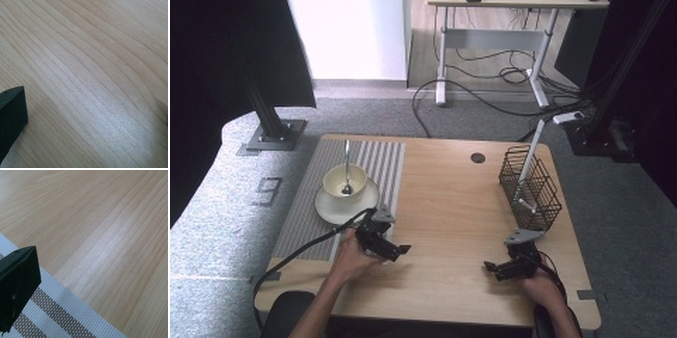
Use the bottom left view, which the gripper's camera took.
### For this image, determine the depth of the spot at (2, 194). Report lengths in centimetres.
about 19.2 cm

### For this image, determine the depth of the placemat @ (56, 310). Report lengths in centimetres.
about 12.9 cm

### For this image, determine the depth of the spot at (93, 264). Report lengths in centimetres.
about 14.6 cm

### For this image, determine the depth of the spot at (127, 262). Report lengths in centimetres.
about 14.4 cm

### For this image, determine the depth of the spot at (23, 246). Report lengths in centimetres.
about 15.7 cm

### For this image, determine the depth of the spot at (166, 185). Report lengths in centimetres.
about 18.8 cm

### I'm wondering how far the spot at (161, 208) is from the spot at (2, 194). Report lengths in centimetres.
about 18.9 cm

